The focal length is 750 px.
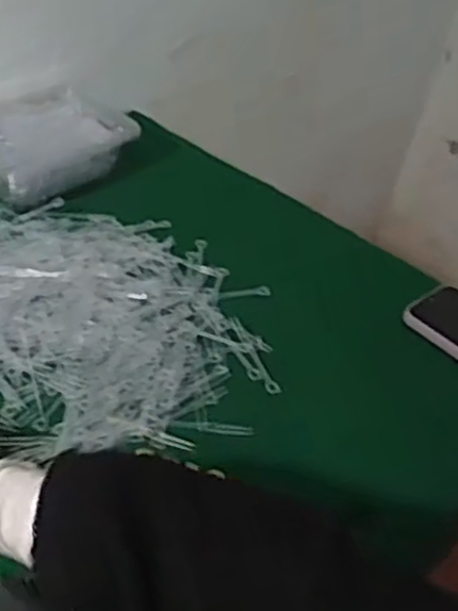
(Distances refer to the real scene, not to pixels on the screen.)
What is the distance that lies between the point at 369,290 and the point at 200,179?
24.8 cm

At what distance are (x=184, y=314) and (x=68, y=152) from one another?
0.215 meters

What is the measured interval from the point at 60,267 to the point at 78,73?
291 mm

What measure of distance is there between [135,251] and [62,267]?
0.259 ft

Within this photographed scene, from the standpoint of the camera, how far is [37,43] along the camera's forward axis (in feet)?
2.679

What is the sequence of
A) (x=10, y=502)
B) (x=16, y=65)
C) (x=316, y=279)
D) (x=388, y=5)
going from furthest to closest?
1. (x=388, y=5)
2. (x=16, y=65)
3. (x=316, y=279)
4. (x=10, y=502)

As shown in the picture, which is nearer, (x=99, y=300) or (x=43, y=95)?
(x=99, y=300)

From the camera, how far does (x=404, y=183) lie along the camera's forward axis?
69.62 inches

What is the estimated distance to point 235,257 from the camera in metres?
0.770

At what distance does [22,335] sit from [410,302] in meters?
0.352

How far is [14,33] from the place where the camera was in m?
0.792

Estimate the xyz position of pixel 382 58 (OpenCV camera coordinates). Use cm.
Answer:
(30.0, -48.5, 161.5)

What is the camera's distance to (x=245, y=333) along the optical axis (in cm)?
65.8

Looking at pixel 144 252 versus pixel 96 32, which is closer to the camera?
pixel 144 252

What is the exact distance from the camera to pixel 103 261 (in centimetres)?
70.8

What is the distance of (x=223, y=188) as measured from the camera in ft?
2.719

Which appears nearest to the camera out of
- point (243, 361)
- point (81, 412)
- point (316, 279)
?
point (81, 412)

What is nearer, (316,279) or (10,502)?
(10,502)

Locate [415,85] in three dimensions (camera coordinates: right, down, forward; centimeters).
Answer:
(36.0, -42.3, 158.8)

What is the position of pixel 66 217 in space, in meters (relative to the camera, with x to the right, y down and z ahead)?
(-0.164, -0.087, 0.762)

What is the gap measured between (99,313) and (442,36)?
43.93 inches

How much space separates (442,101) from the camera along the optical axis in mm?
1563

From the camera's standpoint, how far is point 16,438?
0.546 m
